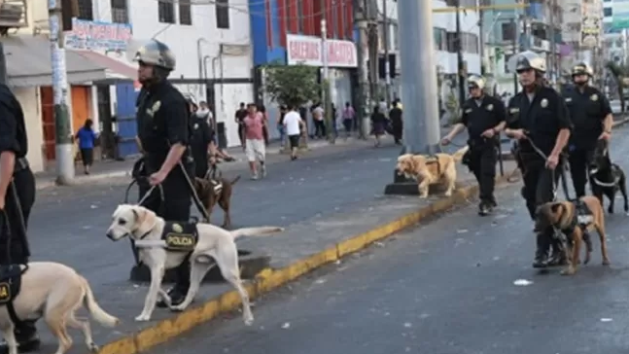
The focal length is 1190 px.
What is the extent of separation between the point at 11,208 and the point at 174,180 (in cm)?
199

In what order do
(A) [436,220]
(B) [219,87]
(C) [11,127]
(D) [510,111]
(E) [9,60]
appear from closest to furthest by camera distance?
(C) [11,127], (D) [510,111], (A) [436,220], (E) [9,60], (B) [219,87]

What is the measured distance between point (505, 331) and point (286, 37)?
141 feet

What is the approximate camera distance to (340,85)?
59586mm

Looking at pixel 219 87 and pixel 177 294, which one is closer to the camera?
pixel 177 294

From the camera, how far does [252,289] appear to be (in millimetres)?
10024

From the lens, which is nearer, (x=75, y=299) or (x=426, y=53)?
(x=75, y=299)

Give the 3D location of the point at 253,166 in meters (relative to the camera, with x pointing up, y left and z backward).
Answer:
(0.23, 1.39, -26.97)

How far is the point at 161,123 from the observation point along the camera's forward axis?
8729 millimetres

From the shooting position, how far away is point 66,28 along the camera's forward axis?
26.3m

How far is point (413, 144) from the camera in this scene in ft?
61.8

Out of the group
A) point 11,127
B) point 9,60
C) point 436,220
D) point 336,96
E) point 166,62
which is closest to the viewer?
point 11,127

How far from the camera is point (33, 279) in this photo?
6.86 m

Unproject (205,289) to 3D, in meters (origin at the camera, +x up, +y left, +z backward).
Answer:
(-0.92, 0.89, -9.68)

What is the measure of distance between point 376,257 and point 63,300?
625 centimetres

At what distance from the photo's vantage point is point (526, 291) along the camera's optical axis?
9.91 m

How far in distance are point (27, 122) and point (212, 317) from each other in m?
24.4

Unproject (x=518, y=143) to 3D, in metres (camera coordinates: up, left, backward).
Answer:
(0.34, -2.04, -11.91)

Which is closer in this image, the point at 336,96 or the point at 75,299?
the point at 75,299

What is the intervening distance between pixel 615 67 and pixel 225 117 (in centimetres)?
3980

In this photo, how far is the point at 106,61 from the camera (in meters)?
35.0

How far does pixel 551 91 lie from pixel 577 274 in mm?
1947

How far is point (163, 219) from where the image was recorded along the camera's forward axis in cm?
889
